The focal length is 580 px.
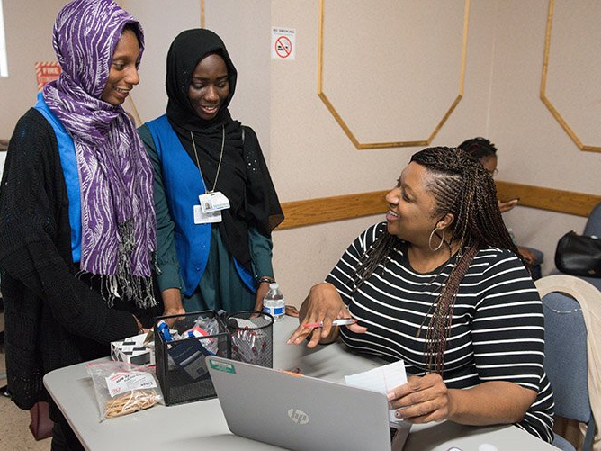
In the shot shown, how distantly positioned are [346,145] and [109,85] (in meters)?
2.07

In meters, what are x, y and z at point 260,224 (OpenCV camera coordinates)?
(-0.15, 0.00, 2.11)

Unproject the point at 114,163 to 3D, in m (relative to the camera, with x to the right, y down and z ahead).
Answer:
(-0.53, -0.18, 1.66)

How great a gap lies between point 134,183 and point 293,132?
63.1 inches

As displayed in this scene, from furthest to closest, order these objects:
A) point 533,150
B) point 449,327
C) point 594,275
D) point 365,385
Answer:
point 533,150
point 594,275
point 449,327
point 365,385

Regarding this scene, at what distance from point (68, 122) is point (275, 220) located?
0.88 metres

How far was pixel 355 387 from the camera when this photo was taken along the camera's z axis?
1.01 meters

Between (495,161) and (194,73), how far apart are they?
232cm

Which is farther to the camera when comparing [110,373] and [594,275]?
[594,275]

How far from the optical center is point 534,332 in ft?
4.38

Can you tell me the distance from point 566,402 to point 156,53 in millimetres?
3276

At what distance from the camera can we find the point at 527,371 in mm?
1313

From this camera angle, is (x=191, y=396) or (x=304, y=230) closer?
(x=191, y=396)

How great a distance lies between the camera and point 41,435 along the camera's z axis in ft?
8.31

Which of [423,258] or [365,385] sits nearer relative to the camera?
[365,385]

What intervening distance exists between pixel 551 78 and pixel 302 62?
1.91 metres

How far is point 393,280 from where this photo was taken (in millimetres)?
1605

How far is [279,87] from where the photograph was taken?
309 centimetres

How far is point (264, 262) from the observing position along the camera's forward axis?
2.10m

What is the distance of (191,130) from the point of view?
202 centimetres

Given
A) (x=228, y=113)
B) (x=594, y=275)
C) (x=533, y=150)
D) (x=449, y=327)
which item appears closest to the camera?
(x=449, y=327)

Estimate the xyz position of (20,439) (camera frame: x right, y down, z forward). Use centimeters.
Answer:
(-124, 95, 257)

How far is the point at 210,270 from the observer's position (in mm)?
2014
